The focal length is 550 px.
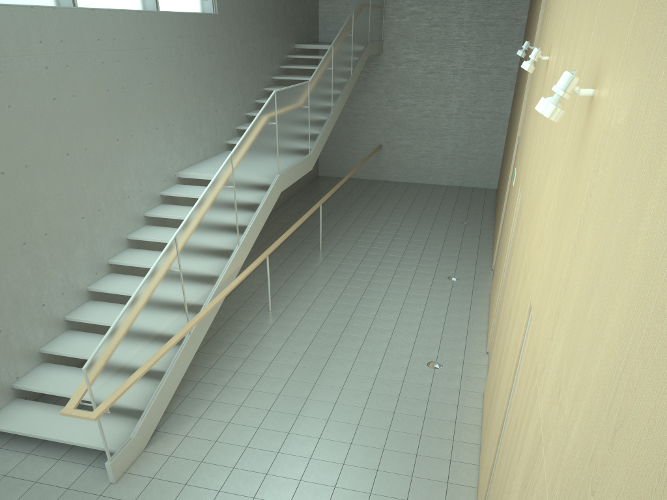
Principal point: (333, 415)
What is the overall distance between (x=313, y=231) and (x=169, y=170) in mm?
3684

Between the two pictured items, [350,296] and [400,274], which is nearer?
[350,296]

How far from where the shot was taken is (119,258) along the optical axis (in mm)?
6863

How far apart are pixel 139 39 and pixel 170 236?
7.63 ft

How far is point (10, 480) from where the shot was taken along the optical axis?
4.94m

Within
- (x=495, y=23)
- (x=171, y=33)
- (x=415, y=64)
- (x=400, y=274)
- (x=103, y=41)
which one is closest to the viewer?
(x=103, y=41)

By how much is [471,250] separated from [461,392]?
4972mm

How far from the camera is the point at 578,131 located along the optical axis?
253cm

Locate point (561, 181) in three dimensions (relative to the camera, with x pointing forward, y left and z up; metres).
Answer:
(2.83, -1.17, 1.20)

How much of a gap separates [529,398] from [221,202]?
4.53 m

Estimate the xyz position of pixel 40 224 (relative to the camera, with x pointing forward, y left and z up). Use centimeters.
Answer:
(565, 300, 196)

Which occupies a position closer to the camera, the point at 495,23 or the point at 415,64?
the point at 495,23

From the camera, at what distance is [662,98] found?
1.34 meters

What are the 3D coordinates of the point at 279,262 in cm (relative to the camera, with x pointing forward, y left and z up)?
(954, 94, 265)

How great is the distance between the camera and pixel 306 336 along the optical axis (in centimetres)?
728

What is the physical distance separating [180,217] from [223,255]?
1391 millimetres

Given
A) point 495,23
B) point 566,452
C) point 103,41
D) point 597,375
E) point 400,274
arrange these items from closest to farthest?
point 597,375 < point 566,452 < point 103,41 < point 400,274 < point 495,23

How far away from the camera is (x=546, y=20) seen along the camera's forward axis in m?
5.89

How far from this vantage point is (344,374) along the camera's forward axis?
6527mm

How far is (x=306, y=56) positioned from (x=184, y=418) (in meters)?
9.35

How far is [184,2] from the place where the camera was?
7.60 metres

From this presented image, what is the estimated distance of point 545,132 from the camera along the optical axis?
13.2ft

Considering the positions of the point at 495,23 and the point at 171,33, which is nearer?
the point at 171,33
